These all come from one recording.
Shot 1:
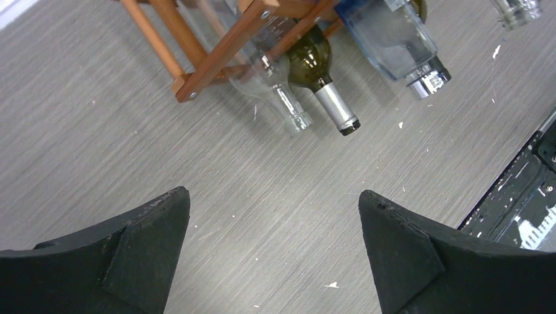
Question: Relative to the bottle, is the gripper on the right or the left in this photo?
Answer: left

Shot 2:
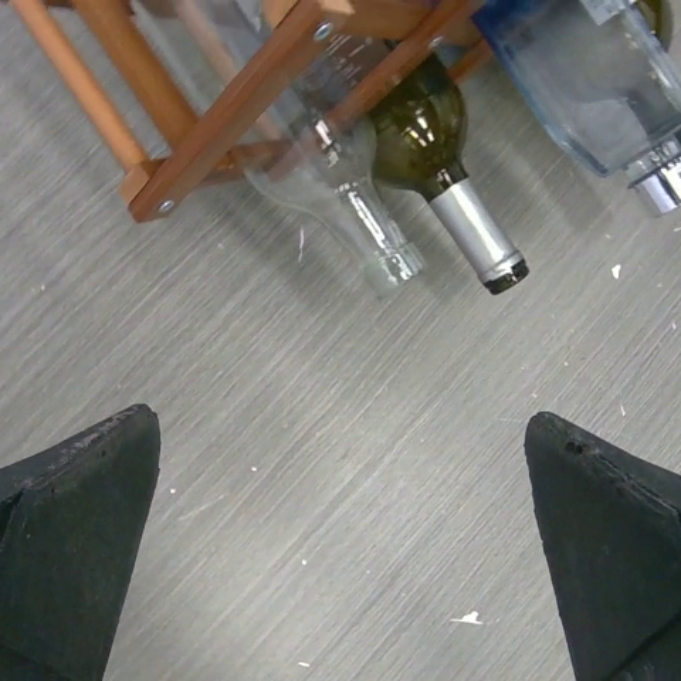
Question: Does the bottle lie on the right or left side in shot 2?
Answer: right

